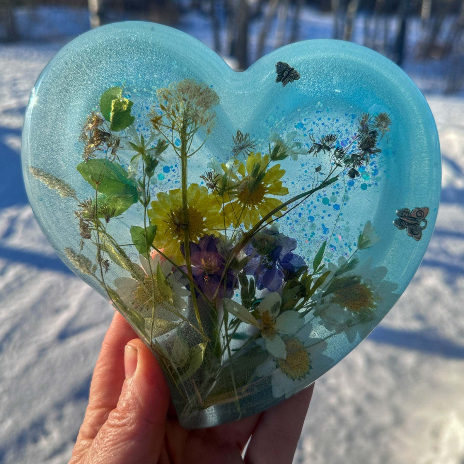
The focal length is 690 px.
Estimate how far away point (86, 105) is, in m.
0.240
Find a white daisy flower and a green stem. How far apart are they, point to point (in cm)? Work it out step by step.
White daisy flower: pixel (355, 299), depth ≈ 24.8 cm
Green stem: pixel (187, 223), depth ≈ 24.0 cm
Offset in the image plane ≈ 6.6 cm
Depth offset = 24.8 − 24.0 = 0.8 cm
Straight-line distance = √(offset in the image plane² + depth offset²) = √(6.6² + 0.8²) = 6.6 cm
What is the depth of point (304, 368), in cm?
25.3
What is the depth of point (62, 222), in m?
0.251
